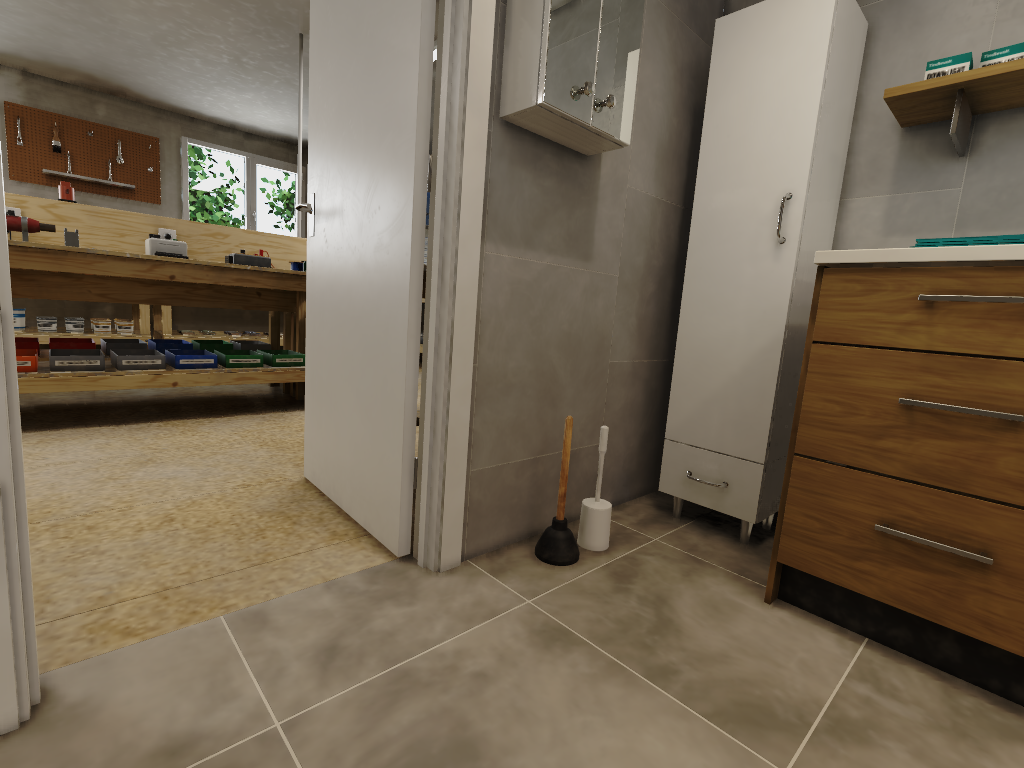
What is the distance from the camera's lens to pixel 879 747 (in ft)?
2.877

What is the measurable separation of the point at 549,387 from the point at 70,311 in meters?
5.194

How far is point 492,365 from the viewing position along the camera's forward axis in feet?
4.496

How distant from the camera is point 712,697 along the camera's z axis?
38.02 inches

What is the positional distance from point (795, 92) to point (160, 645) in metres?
2.109

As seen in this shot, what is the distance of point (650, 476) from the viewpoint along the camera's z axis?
2066mm

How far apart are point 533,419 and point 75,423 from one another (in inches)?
96.72

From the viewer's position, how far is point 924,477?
1.049 metres

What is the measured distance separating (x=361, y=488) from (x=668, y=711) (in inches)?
40.75

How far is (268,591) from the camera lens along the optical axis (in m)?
1.202

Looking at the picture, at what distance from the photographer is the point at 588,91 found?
120.3cm

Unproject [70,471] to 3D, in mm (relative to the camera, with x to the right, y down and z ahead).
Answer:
(-1662, 329, 1858)

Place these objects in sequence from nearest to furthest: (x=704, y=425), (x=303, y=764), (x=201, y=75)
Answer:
(x=303, y=764) → (x=704, y=425) → (x=201, y=75)

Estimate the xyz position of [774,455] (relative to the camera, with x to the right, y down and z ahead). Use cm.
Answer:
(85.0, 23.1, 159.7)

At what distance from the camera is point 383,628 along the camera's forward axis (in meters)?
1.097

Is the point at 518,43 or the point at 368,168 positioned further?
the point at 368,168

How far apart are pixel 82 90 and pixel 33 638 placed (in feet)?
18.222

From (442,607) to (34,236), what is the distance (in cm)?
292.0

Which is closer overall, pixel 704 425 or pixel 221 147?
pixel 704 425

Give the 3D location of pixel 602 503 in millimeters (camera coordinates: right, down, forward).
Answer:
(284, 375, 1547)

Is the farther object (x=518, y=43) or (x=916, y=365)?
(x=518, y=43)

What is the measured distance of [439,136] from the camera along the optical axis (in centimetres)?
121.2

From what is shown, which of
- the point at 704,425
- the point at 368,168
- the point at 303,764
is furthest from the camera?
the point at 704,425
